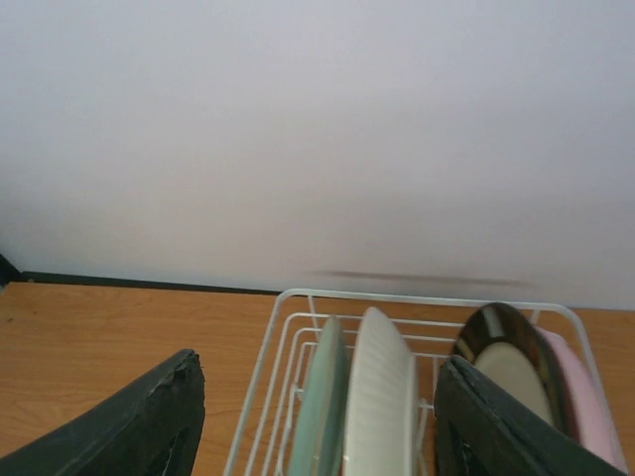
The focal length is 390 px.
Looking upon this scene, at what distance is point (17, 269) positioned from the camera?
724mm

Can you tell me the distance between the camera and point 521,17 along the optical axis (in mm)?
292

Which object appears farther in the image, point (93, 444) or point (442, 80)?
point (442, 80)

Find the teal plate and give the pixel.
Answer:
(322,407)

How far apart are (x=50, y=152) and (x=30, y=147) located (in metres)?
0.027

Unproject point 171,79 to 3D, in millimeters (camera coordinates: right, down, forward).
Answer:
(-145, -155, 382)

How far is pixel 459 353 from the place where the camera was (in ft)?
1.314

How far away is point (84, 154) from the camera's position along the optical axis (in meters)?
0.477

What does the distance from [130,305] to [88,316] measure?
66 millimetres

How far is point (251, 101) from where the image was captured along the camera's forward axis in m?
0.385

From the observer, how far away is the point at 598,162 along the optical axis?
0.365 meters

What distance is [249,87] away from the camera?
37.4cm

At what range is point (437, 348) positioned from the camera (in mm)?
496

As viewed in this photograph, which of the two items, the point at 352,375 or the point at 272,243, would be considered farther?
the point at 272,243

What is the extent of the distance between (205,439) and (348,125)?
1.278ft

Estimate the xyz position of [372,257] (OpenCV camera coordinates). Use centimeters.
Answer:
(7.4, 2.8, 51.8)

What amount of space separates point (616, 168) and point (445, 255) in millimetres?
196

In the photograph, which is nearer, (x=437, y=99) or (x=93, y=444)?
(x=93, y=444)
